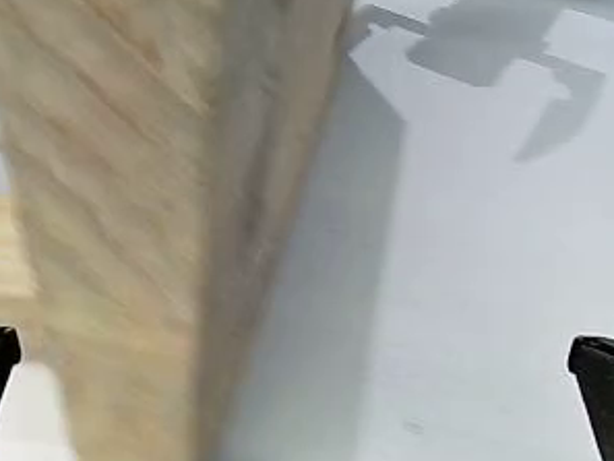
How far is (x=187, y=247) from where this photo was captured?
0.310 ft

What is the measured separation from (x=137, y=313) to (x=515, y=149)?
0.660 feet

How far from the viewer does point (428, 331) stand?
18.5 cm

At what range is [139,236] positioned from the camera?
0.10 m

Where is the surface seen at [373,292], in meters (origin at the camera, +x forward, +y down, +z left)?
(0.196, 0.020, -0.021)

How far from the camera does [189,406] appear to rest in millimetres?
116

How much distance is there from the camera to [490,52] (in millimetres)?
327

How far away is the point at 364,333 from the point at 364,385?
19mm

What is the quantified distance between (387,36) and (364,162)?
0.11 m

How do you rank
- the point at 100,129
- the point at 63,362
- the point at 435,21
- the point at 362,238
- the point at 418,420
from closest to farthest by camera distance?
the point at 100,129 → the point at 63,362 → the point at 418,420 → the point at 362,238 → the point at 435,21

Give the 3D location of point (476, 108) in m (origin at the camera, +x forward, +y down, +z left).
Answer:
(0.284, -0.053, -0.075)

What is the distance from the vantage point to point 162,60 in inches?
3.15

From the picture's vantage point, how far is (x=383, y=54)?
1.026 feet

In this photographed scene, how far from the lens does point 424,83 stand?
0.30 metres

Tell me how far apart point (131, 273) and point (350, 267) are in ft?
0.37

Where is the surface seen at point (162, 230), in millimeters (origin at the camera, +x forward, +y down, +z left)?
(94, 0, 22)

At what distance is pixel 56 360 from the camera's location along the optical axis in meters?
0.12

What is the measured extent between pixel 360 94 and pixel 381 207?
0.08 metres

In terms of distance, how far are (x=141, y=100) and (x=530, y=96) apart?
25.2 cm

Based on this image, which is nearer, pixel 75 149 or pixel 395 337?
pixel 75 149

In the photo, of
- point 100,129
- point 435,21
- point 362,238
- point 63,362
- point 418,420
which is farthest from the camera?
point 435,21

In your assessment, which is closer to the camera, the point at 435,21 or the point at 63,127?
the point at 63,127

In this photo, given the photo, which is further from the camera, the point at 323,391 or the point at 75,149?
the point at 323,391
